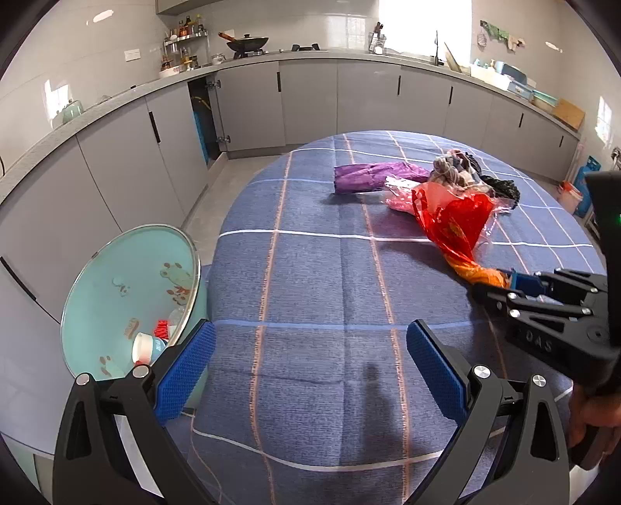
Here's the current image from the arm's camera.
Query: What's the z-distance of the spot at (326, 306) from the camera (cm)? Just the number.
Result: 16.5
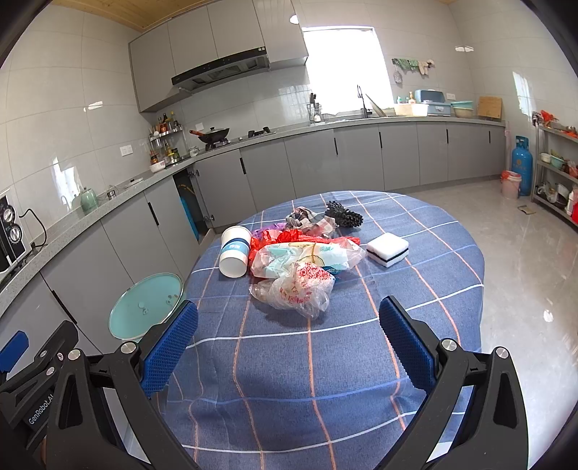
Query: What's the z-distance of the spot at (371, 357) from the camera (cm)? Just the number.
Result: 20.5
